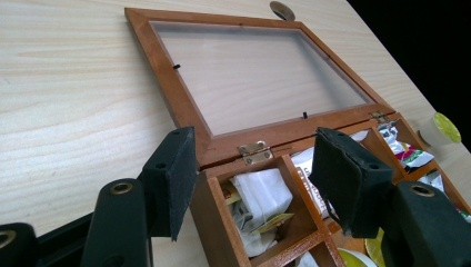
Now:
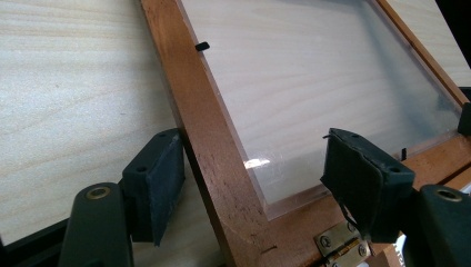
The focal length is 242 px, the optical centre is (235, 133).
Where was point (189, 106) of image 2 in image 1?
[170, 93]
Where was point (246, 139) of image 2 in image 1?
[211, 120]
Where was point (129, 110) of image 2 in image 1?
[140, 106]
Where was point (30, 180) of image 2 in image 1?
[93, 139]
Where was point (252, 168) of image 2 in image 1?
[216, 136]
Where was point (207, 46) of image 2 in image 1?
[179, 66]
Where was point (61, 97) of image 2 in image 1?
[104, 100]
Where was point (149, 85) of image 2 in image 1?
[150, 93]
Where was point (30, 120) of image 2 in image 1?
[90, 112]
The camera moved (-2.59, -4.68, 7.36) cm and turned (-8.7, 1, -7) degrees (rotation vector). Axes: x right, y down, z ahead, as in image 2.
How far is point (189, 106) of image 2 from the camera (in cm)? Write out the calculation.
Same point in image 1: (170, 93)
Lens distortion: small
Corrected for the turn = (170, 93) rotated by (8.7, -1, 7) degrees = (171, 45)
Shift in y = 45 - 106 = -61 px
Pixels from centre = 45 - 133 = -88 px
Depth = (focal length * move down - pixels from centre * move ahead) / shift = (242 * (-4.68) - (-88) * 7.36) / (-61) = (-1132.56 - (-647.68)) / (-61) = -484.88 / (-61) = 7.9 cm
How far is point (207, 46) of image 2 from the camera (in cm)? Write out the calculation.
Same point in image 1: (179, 66)
Lens distortion: small
Corrected for the turn = (179, 66) rotated by (8.7, -1, 7) degrees = (183, 17)
Shift in y = 17 - 46 = -29 px
Pixels from centre = 17 - 133 = -116 px
Depth = (focal length * move down - pixels from centre * move ahead) / shift = (242 * (-4.68) - (-116) * 7.36) / (-29) = (-1132.56 - (-853.76)) / (-29) = -278.8 / (-29) = 9.6 cm
